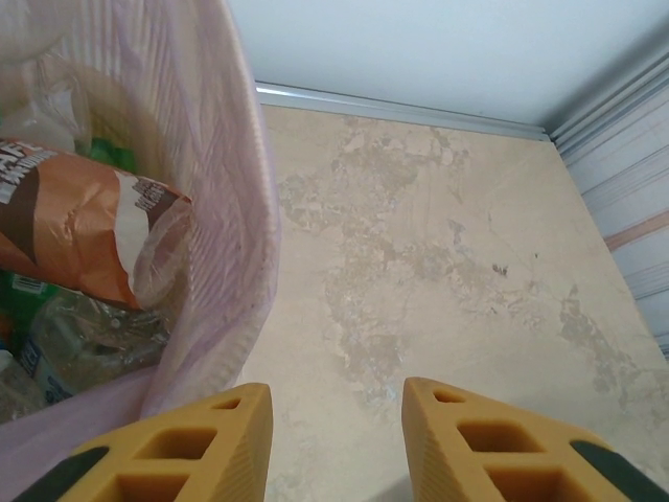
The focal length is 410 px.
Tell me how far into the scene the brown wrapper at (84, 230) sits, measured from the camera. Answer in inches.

6 in

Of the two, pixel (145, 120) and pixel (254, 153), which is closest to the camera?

Pixel (254, 153)

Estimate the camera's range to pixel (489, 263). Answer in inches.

24 in

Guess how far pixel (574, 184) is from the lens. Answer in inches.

32 in

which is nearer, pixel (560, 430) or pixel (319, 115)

Pixel (560, 430)

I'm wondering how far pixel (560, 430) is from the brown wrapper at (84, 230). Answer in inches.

6 in

